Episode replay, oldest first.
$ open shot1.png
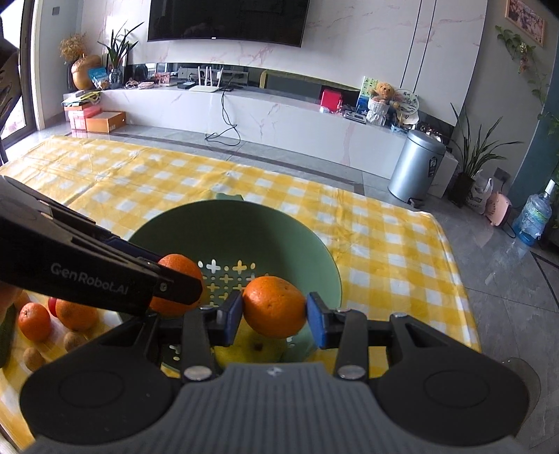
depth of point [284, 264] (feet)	1
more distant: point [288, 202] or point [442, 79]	point [442, 79]
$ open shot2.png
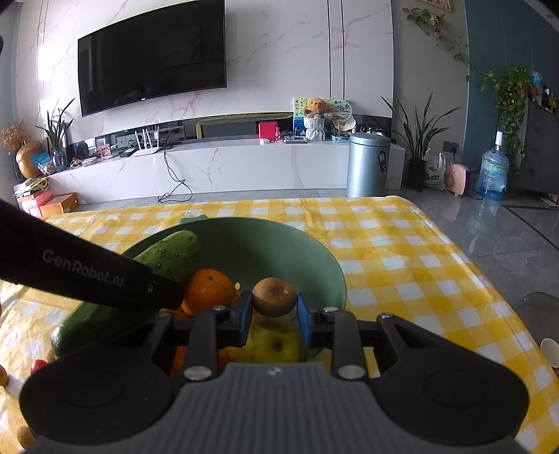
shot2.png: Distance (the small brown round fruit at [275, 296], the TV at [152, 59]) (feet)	6
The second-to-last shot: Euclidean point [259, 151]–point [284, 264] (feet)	5
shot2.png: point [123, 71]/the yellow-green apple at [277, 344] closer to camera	yellow-green apple at [277, 344]
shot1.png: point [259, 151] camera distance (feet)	5
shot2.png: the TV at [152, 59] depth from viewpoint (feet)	4
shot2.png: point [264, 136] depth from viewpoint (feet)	6
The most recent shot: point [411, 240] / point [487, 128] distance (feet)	8
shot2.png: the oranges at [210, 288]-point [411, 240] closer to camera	oranges at [210, 288]
